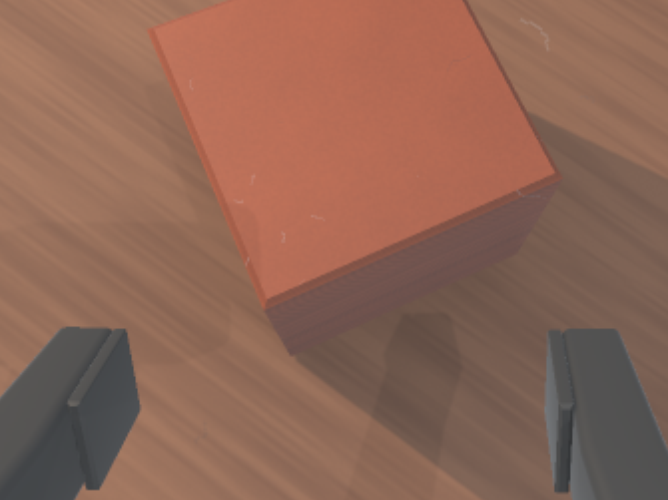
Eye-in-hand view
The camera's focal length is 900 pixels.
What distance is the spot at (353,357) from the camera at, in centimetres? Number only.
20.2

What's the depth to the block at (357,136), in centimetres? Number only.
15.6

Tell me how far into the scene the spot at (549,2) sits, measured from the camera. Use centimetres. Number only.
22.3

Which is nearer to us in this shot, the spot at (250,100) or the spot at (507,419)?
spot at (250,100)

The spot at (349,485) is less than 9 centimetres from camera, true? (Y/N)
N

